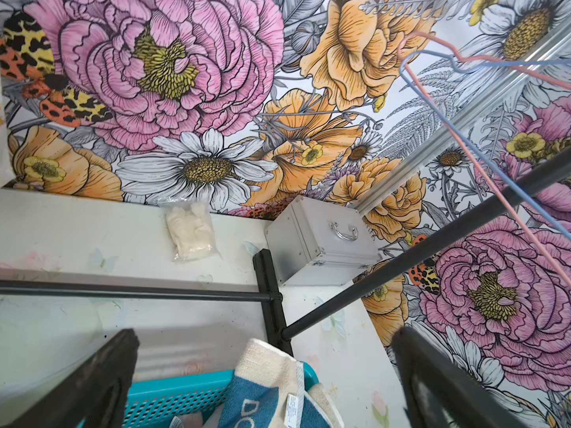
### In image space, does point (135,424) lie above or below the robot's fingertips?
below

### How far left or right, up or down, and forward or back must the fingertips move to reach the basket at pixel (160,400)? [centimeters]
13.4 left, 27.2 down and 12.3 forward

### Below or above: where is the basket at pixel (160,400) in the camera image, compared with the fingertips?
below

